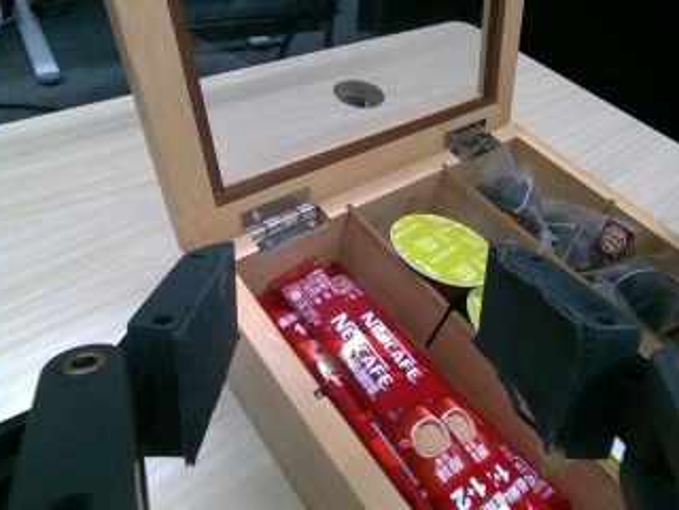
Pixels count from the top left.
From this photo, how wide is the hinge near (x=283, y=217), in mm? A rough figure will do. Tell me briefly.
About 20mm across.
I want to know how far the hinge near (x=283, y=217) is from the camera. (in mm) A rough figure will do. Tell me briefly.
Looks like 218mm.
longest dimension the hinge near (x=283, y=217)
(in mm) A rough figure will do. Answer in a sentence.
My estimate is 36mm.
